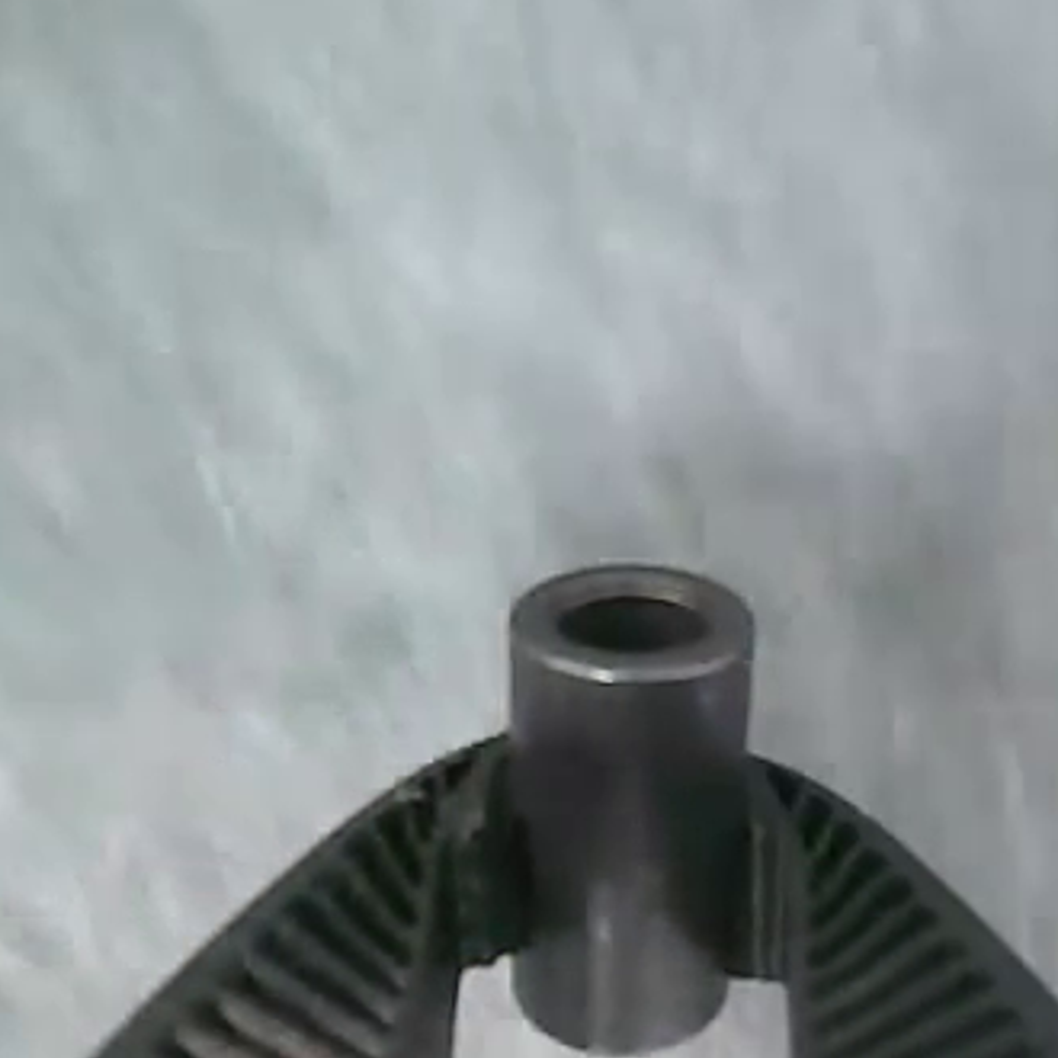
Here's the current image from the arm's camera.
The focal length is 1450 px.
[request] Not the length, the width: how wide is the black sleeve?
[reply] 1.9 cm.
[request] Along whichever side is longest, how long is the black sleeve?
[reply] 4.1 cm.
